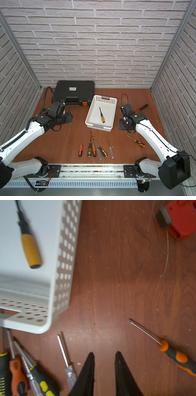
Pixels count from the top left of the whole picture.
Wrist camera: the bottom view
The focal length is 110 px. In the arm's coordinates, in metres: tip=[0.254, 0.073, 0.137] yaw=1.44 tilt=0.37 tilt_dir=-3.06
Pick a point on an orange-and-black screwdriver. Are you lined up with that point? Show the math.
Orange-and-black screwdriver: pixel (180, 358)
Spot straight below the gripper: (109, 315)
Error right in the image ~ 0.133 m
Error up in the image ~ -0.072 m
Image right, in the arm's axes = (cos(yaw), sin(yaw)) = (cos(1.44), sin(1.44)) = (0.130, 0.991)
Image up, in the arm's axes = (-sin(yaw), cos(yaw)) = (-0.991, 0.130)
Move = error right * image right + error up * image up = 0.133 * (0.130, 0.991) + (-0.072) * (-0.991, 0.130) = (0.089, 0.122) m
Goal = tip + move = (0.254, 0.073) + (0.089, 0.122) = (0.343, 0.195) m
Length of the move = sqrt(0.089**2 + 0.122**2) = 0.151 m
Lined up (within 0.02 m)? 0.151 >= 0.02, so no
